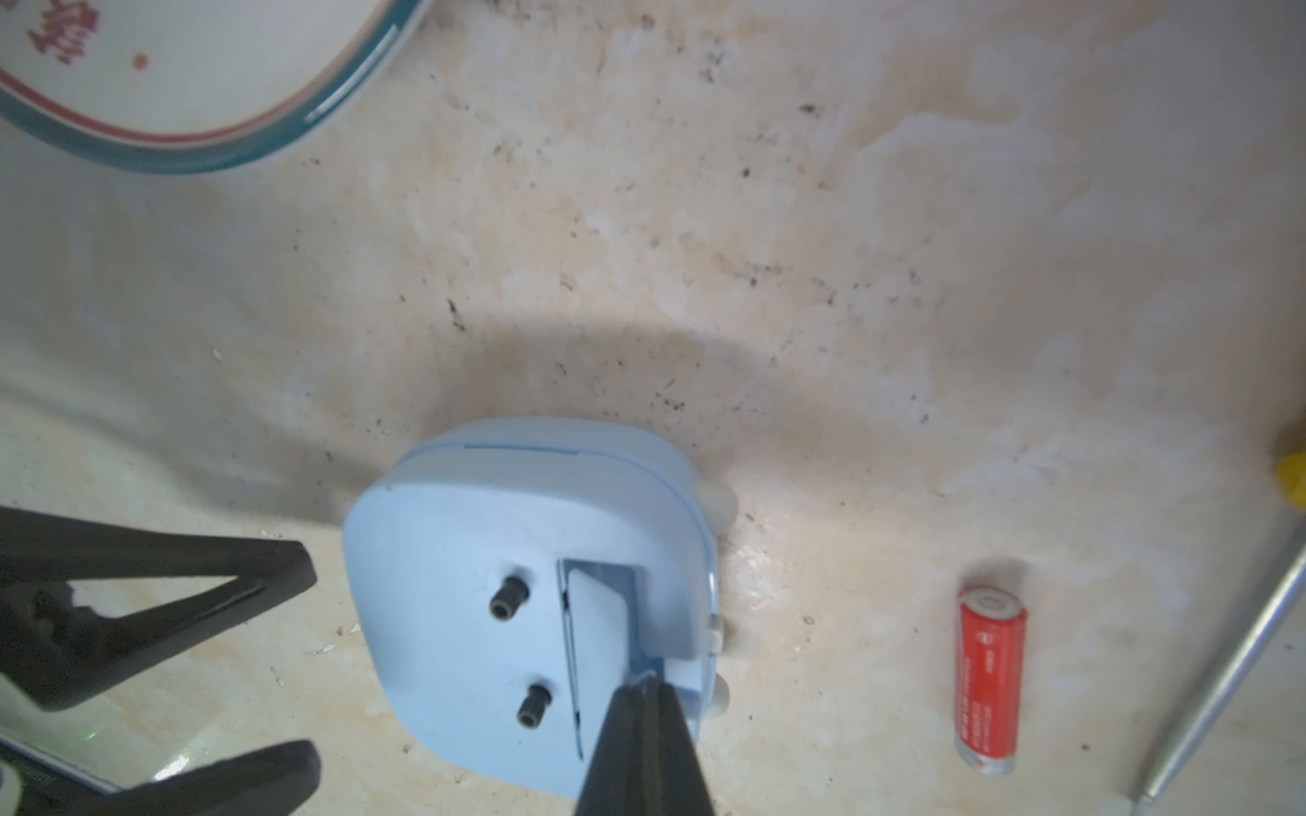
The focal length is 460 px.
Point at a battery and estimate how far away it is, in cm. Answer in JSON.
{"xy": [990, 621], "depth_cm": 11.0}
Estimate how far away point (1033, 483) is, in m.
0.108
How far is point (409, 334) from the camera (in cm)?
13.2
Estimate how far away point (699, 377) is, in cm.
11.7
